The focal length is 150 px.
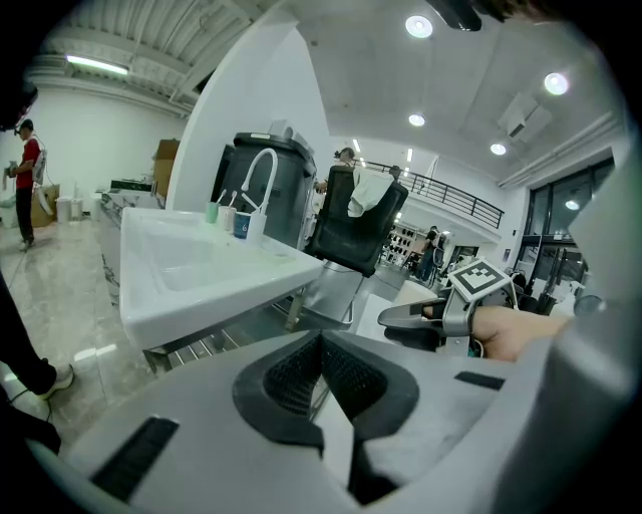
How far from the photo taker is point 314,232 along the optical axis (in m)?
1.02

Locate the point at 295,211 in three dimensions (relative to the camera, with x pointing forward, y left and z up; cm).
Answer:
(97.3, 15.7, 30.5)

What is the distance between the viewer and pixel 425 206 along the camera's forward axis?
4.54m

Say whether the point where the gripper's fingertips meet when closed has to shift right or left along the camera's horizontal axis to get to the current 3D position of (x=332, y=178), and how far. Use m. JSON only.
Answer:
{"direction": "right", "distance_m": 0.072}

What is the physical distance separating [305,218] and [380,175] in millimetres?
679

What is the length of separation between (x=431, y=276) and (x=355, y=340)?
4.59 metres

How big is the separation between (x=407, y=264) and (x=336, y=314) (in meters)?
4.69

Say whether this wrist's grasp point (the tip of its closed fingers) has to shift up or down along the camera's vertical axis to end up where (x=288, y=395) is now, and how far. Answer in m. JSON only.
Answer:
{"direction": "down", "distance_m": 0.024}

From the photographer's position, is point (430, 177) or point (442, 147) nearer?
point (442, 147)

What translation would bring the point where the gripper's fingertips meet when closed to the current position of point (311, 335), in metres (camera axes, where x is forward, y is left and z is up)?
(-0.014, 0.013, 0.001)

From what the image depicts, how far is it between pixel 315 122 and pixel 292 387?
3.50 meters

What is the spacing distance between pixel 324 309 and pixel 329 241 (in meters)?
0.53

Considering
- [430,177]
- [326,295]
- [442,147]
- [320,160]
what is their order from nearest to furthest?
[326,295], [320,160], [442,147], [430,177]

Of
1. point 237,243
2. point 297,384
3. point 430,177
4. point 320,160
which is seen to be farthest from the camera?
point 430,177

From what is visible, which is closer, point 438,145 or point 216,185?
point 216,185

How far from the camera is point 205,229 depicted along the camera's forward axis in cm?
54.1

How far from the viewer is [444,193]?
4.14m

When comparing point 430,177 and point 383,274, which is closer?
point 383,274

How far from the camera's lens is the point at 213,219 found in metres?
0.57

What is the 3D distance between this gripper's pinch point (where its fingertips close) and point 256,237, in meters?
0.47

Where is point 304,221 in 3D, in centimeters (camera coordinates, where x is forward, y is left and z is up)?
(120.7, 11.9, 29.3)

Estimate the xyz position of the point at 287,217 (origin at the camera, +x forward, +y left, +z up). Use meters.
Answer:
(0.906, 0.195, 0.247)

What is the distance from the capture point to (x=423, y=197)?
4.47m

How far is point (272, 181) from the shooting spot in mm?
455

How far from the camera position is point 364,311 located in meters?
0.32

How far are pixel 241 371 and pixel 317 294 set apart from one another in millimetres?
1317

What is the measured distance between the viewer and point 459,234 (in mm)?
4367
